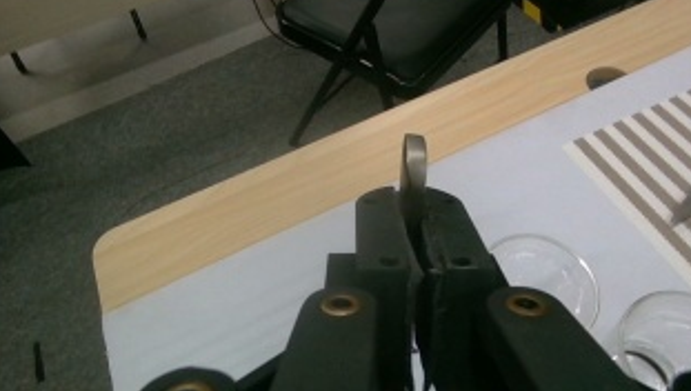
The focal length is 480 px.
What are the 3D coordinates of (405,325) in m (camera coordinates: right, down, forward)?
(0.010, 0.021, 0.079)

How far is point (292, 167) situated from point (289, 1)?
650mm

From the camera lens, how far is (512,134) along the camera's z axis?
0.457m

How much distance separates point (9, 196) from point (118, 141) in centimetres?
32.0

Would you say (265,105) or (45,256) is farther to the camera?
(265,105)

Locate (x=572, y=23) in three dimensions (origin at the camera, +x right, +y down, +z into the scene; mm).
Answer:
(725, -550, 1515)

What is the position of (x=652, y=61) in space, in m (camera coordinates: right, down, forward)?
(0.338, -0.148, 0.519)

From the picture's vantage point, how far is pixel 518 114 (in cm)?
49.6

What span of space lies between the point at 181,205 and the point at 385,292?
434mm

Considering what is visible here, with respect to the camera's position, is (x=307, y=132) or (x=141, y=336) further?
(x=307, y=132)

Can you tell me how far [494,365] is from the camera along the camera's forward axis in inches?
2.74

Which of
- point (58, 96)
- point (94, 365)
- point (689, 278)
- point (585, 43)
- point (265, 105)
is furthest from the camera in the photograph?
point (58, 96)

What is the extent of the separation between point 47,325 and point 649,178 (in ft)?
4.060

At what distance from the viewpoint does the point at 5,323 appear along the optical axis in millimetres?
1146

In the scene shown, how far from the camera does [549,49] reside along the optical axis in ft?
1.791

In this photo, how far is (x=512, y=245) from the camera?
1.005 feet

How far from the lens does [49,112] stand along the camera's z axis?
1.515 meters

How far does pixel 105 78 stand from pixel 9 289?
0.717 metres

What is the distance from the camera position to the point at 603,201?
0.407 m

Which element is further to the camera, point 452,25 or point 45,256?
point 45,256

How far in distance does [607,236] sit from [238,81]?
1.301 metres

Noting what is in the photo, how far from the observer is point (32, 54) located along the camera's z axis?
1.678 m

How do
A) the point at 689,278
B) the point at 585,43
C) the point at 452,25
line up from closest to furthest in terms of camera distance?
the point at 689,278
the point at 585,43
the point at 452,25
